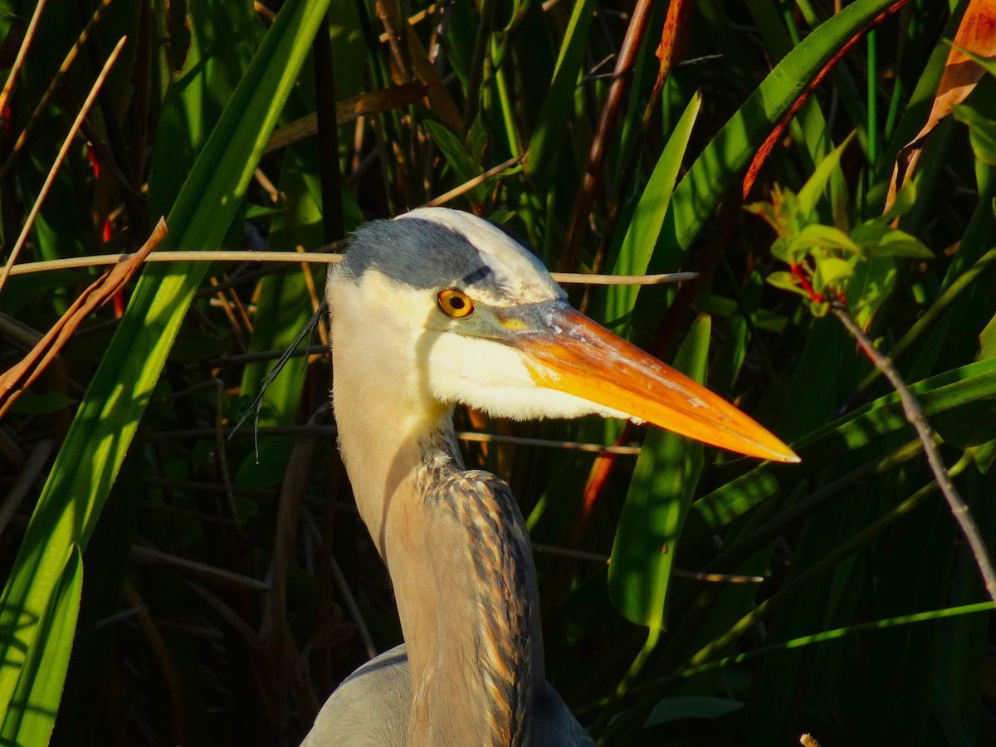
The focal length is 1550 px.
Measured across, the thin twig located at (324,257) comes to 0.005 m.
Taking its longest dimension, the broad green leaf located at (656,504) measures about 0.158 m.
The estimated length of the thin twig located at (324,257) is 0.320 m.
